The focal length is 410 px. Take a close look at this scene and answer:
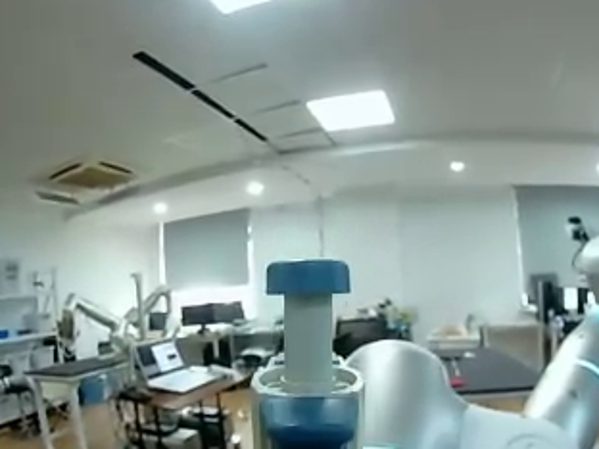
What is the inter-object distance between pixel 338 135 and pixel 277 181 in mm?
1233

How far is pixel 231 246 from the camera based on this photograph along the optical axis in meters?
5.912

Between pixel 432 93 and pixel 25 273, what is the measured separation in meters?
4.726

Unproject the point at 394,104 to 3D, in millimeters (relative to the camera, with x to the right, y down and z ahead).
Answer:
(735, -989, 3121)

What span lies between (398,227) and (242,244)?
219.8 cm

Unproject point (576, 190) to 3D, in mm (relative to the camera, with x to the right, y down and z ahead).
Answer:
(3722, -702, 4660)

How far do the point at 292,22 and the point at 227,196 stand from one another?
3.420 metres

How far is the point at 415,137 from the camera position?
3725mm

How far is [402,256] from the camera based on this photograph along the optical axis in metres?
5.176

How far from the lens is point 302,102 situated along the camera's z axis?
3051mm

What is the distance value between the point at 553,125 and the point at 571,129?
0.205 m

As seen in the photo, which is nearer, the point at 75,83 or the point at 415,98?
the point at 75,83

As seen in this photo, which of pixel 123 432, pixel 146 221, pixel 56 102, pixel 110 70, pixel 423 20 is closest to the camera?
pixel 423 20

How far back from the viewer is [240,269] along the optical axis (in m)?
5.804

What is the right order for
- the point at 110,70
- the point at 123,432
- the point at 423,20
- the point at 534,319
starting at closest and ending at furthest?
1. the point at 423,20
2. the point at 110,70
3. the point at 123,432
4. the point at 534,319

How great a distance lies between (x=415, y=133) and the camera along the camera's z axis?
3.705 m

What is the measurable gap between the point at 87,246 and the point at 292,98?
3.840 metres

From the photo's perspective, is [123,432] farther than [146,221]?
No

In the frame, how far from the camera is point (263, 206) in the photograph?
584.3cm

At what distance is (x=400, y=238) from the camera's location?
5.220m

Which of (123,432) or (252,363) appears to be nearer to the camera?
(252,363)

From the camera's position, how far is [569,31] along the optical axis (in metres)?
1.806

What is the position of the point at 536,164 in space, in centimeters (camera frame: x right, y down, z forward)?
(258.8, -82.3, 399.3)
